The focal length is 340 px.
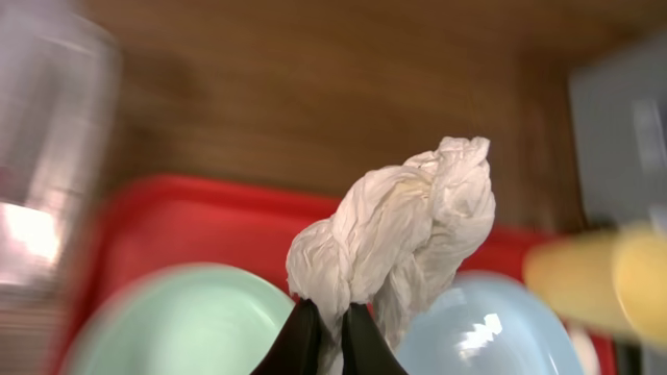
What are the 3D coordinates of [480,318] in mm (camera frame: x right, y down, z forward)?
(114, 101, 261)

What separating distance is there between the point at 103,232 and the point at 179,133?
0.259 feet

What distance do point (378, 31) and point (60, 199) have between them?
10.58 inches

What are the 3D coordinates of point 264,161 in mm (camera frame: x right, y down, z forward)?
(-51, -19, 246)

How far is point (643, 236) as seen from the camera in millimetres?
226

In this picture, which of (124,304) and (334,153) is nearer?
(124,304)

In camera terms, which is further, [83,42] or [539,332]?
[539,332]

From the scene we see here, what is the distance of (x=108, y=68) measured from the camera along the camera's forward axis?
22.9cm

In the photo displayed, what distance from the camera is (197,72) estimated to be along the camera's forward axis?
0.246 metres

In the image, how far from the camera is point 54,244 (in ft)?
0.652

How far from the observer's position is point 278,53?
0.875 feet

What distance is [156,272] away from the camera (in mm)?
211

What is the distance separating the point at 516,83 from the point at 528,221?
136mm

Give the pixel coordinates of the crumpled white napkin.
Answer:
(401,234)

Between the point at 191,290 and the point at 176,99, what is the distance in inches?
5.17

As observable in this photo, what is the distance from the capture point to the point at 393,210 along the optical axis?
9.1cm

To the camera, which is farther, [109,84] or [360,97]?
[360,97]

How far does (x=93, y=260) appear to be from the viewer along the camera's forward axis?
0.203m
